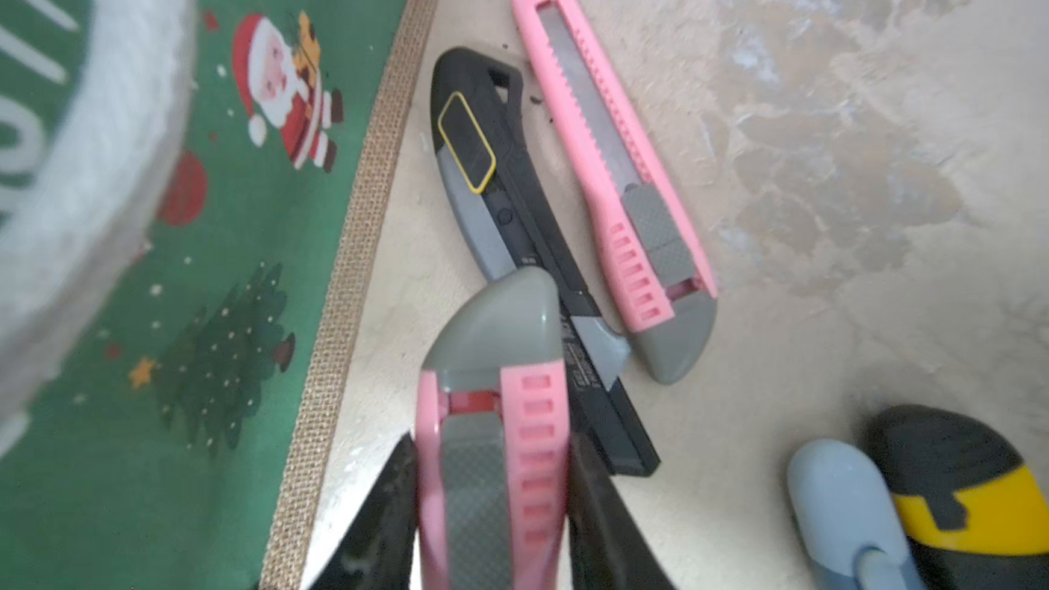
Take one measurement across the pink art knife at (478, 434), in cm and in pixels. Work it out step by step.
Real size ≈ 3.4 cm
Edge pixels: (414, 434), (569, 434)
Size in pixels = 569 - 414 = 155 px
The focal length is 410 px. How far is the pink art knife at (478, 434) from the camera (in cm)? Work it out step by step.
Depth = focal length × real size / size in pixels = 410 × 3.4 / 155 = 9.0 cm
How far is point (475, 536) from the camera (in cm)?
8.4
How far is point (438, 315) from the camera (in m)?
0.159
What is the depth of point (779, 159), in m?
0.160
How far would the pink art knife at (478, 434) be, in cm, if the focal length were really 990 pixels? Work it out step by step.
Depth = focal length × real size / size in pixels = 990 × 3.4 / 155 = 21.7 cm
